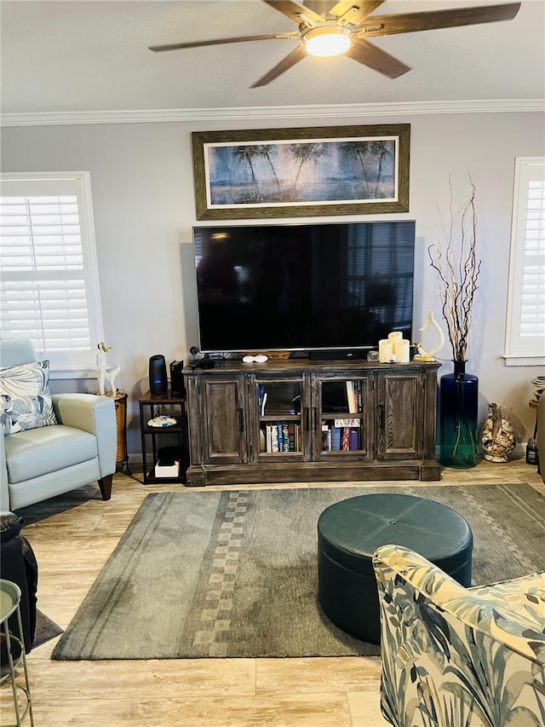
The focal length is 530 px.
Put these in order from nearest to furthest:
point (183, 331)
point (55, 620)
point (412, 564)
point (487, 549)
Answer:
point (412, 564), point (55, 620), point (487, 549), point (183, 331)

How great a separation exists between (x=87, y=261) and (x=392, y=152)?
7.95 feet

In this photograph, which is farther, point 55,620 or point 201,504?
point 201,504

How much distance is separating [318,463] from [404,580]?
2.67 m

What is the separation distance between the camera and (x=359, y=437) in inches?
149

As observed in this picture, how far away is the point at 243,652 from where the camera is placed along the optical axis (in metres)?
2.10

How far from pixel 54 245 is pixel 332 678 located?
11.4 ft

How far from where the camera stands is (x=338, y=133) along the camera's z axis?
3.85 meters

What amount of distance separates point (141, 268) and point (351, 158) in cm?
177

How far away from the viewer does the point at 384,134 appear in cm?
386

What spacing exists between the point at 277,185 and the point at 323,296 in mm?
902

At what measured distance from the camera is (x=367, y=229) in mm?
3744

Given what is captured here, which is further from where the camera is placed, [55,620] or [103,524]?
[103,524]

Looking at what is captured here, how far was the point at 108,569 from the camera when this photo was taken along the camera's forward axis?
272 cm

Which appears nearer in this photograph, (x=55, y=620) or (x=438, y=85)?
(x=55, y=620)

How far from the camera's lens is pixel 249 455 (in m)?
3.77

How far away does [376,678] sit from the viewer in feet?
6.41

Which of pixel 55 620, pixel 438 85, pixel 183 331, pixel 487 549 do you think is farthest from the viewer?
pixel 183 331

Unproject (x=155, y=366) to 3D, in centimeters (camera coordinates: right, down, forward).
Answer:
(-86, 2, 388)

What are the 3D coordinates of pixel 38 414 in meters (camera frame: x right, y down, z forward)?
(-1.56, 0.34, 3.51)

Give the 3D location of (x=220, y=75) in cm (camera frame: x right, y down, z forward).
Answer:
(-31, -172, 315)

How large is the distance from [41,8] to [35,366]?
2.16 metres

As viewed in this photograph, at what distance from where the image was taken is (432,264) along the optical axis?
13.2 ft
